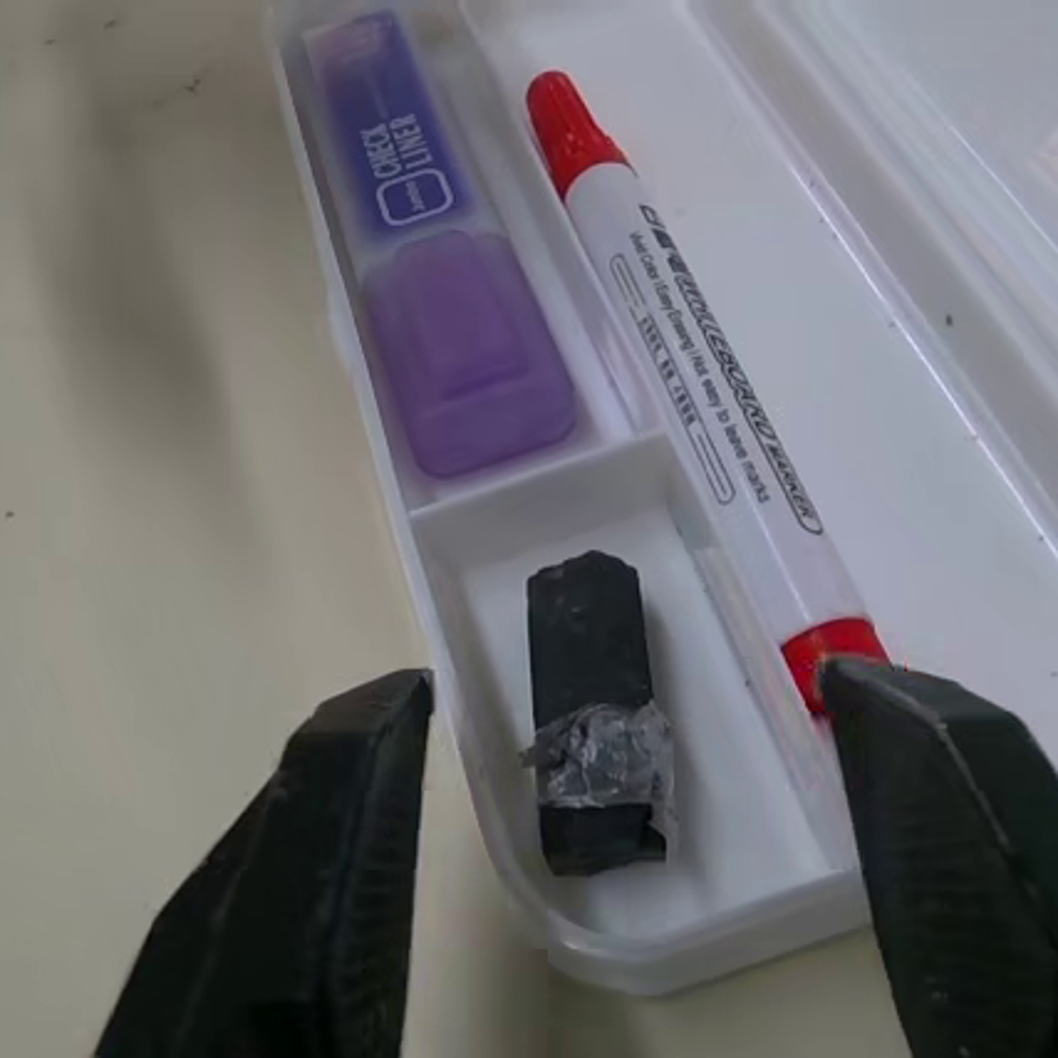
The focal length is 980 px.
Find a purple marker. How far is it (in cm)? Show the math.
Position in the image: (479, 382)
Opposite edges: (356, 268), (491, 213)
Apparent span = sqrt((491 - 356)^2 + (268 - 213)^2) = 146 px
Actual span: about 2.4 cm
Distance = focal length * actual span / apparent span = 980 * 2.4 / 146 = 16.1 cm
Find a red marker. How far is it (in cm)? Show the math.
Position in the image: (727, 442)
Opposite edges: (664, 403), (739, 365)
Apparent span = sqrt((739 - 664)^2 + (403 - 365)^2) = 84 px
Actual span: about 1.2 cm
Distance = focal length * actual span / apparent span = 980 * 1.2 / 84 = 14.0 cm
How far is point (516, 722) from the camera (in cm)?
13.0
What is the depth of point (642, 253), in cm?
15.1
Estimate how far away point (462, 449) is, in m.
0.145
